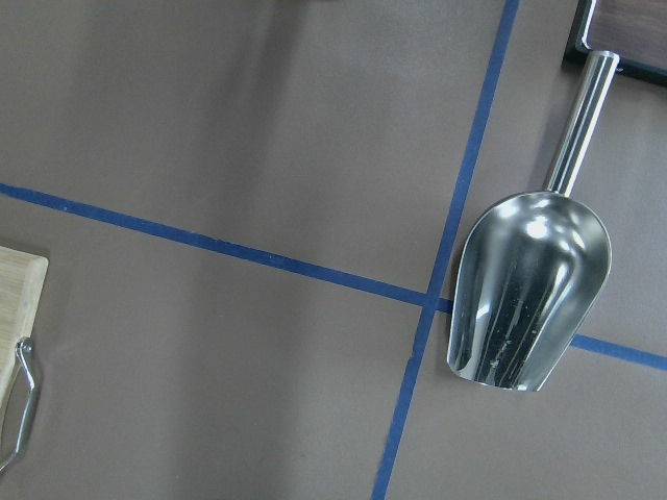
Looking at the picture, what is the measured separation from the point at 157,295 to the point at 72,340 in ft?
0.24

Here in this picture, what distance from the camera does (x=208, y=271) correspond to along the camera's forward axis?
367mm

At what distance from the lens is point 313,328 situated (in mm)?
366

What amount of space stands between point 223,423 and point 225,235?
143 mm

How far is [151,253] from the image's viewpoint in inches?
14.46

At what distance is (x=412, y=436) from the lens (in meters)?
0.36

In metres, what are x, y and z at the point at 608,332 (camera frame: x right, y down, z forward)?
(0.206, 0.064, 0.363)

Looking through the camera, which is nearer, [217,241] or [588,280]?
[588,280]

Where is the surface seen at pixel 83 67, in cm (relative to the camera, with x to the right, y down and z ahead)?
(-19.2, -13.9, 36.8)

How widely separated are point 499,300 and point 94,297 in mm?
300

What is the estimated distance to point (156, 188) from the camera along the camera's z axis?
36.7cm

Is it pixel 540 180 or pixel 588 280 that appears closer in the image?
pixel 588 280

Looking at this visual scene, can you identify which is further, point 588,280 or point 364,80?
point 364,80

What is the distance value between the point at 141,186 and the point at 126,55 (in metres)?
0.10

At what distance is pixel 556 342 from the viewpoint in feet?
1.10

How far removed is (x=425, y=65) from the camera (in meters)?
0.36

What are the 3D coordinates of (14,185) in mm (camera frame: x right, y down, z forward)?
(-246, -48, 369)

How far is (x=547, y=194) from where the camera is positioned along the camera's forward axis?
314 mm

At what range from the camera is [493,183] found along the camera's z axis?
0.36 metres

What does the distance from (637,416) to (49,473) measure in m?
0.45

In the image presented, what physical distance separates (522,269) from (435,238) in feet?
0.22
